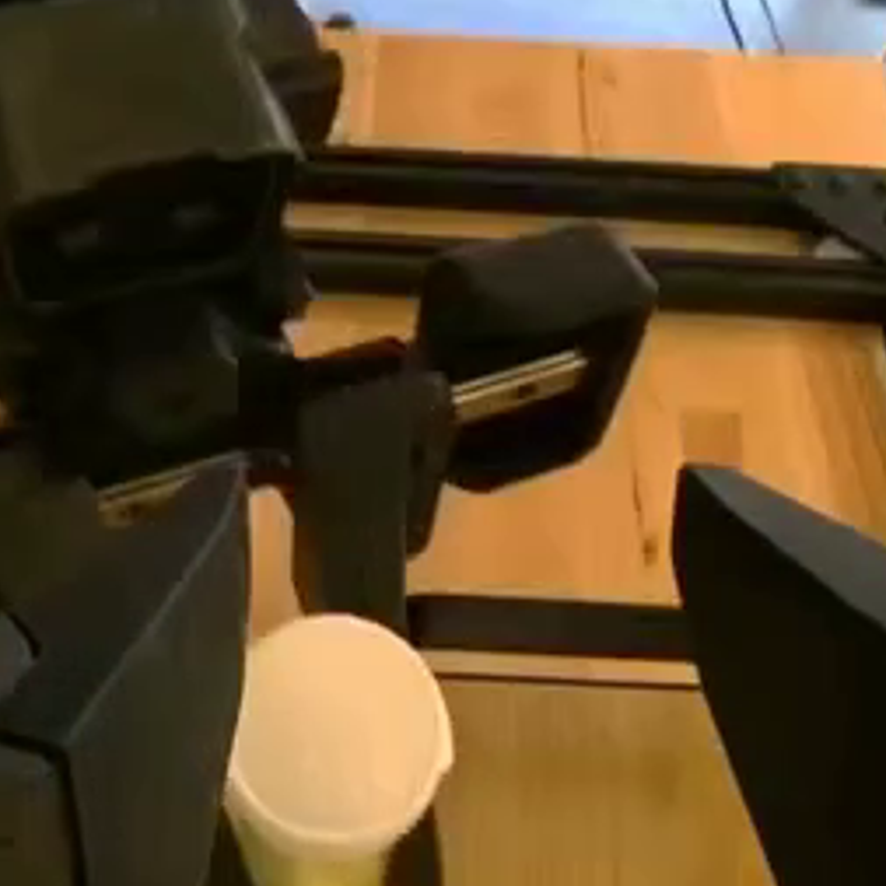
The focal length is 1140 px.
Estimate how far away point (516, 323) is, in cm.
21.1
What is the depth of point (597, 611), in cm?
21.0
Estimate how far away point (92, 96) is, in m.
0.159
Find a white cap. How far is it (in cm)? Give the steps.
Position in the image: (337, 765)
Opposite edges: (322, 861), (365, 623)
Span in the image = √((365 − 322)² + (861 − 623)²) = 242 px
Physical span ≈ 2.6 cm
Depth = focal length × physical span ÷ span in the image = 1140 × 2.6 ÷ 242 = 12.2 cm
